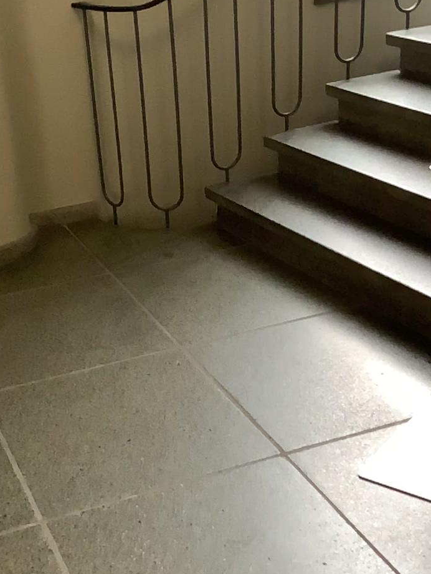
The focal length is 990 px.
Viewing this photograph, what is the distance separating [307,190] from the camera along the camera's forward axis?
428cm

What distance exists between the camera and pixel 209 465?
2614 mm

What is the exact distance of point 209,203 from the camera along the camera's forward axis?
4.52 metres

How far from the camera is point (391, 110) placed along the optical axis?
414 centimetres

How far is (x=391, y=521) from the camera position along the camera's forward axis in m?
2.37

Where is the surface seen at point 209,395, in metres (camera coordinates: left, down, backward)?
(0.02, 0.32, -2.96)

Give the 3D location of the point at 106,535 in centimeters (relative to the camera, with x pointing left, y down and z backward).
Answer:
(26, 60, -236)

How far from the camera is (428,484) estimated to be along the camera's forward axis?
2.50 meters

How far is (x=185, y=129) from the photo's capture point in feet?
14.5

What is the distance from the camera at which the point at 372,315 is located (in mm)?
3432

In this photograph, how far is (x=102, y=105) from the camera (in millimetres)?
4347

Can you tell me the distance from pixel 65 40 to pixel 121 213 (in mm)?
785

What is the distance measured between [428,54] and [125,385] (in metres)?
2.17

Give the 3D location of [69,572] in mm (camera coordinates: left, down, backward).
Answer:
(336, 659, -2232)
